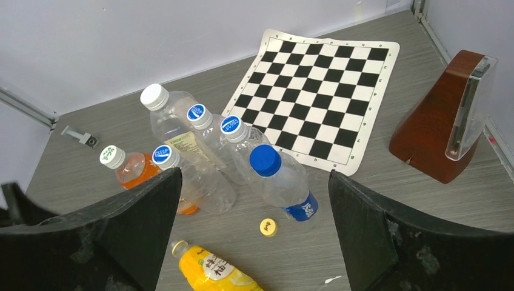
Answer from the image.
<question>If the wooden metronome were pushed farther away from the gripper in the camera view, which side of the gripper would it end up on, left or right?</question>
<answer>right</answer>
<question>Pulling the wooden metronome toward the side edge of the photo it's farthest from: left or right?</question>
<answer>left</answer>
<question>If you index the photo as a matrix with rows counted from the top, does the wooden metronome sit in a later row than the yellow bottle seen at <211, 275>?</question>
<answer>no</answer>
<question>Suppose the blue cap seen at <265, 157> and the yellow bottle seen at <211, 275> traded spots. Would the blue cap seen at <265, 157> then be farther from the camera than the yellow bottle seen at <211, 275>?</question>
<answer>yes</answer>
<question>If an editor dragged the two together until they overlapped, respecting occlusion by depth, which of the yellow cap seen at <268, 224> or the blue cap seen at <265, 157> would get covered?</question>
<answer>the yellow cap</answer>
